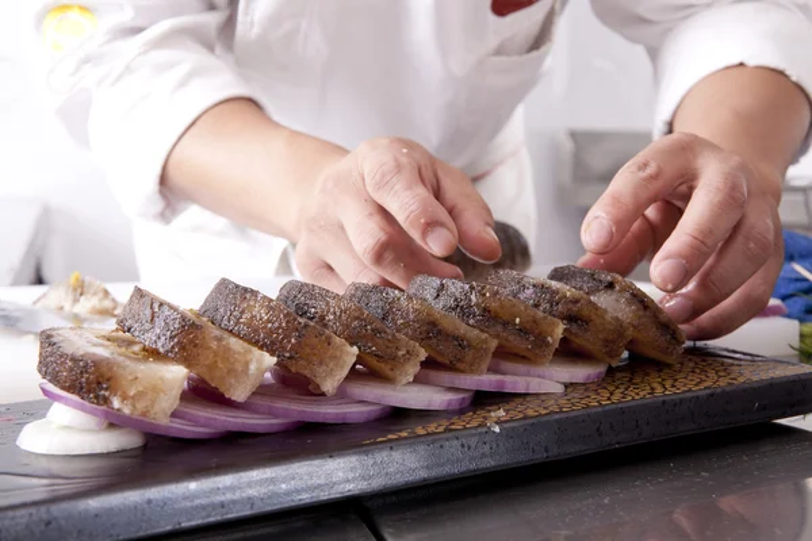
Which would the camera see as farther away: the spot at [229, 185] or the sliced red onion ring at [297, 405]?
It's the spot at [229, 185].
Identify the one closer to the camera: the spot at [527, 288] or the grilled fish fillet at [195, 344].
The grilled fish fillet at [195, 344] is in front.
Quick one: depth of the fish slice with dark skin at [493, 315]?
I'd estimate 49.0cm.
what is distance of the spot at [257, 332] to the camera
Around 45.1cm.
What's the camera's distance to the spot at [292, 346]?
I'd estimate 44.7cm.
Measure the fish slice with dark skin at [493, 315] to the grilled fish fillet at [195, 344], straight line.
11.9cm or so.
